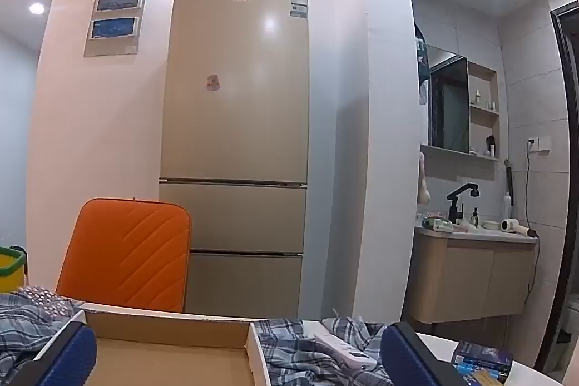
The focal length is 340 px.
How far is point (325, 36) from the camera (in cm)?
158.1
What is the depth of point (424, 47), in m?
1.217
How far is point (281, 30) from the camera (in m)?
1.095
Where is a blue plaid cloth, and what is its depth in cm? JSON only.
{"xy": [9, 332], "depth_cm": 34.0}
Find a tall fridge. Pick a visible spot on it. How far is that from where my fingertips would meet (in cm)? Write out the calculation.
Where the fingertips would meet: pixel (242, 319), depth ≈ 12.9 cm
Tall fridge: pixel (234, 114), depth ≈ 112.8 cm
Ahead = object depth − fingertip depth = 112.8 − 12.9 = 99.9 cm
Right of the fingertips ≈ -1.7 cm
Down from the fingertips ≈ -41.4 cm
Distance = √(ahead² + right² + down²) = √(99.9² + (-1.7)² + (-41.4)²) = 108.2 cm
